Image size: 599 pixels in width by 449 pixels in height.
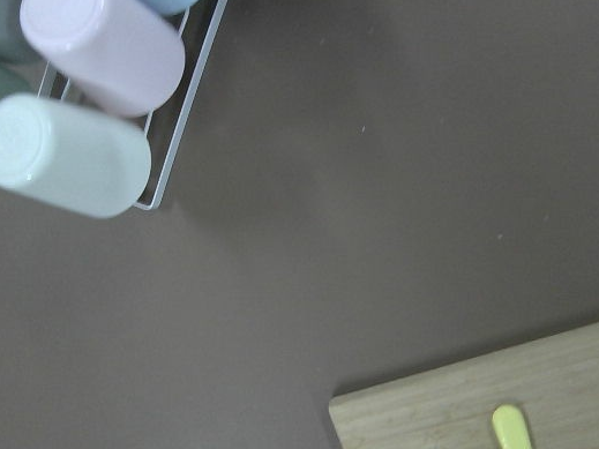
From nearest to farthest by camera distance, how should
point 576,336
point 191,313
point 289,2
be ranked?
point 576,336
point 289,2
point 191,313

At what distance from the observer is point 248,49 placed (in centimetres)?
43.4

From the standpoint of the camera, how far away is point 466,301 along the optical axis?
1.366 ft

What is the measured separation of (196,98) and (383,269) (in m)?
0.21

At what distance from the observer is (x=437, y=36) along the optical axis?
0.41 meters

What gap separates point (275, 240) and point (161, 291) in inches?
4.36

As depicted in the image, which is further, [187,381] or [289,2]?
[187,381]

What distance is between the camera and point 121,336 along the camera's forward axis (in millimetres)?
469

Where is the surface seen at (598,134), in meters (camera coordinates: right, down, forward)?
(0.217, -0.065, 0.393)

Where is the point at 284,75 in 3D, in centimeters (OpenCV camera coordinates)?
(-1.2, -11.9, 43.0)

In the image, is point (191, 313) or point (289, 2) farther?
point (191, 313)

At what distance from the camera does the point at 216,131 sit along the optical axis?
0.44m

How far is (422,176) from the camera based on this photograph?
16.38 inches

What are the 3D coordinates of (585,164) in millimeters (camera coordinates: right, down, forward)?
(209, -44, 396)

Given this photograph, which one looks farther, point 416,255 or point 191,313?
point 191,313

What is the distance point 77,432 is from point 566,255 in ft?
1.45

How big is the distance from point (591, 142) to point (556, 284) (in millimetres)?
107

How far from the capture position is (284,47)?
429 millimetres

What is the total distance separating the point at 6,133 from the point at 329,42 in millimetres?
242

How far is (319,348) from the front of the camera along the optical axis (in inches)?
17.28

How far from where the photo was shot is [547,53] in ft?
1.30

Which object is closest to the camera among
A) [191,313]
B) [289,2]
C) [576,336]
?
[576,336]

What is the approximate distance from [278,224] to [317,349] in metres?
0.11
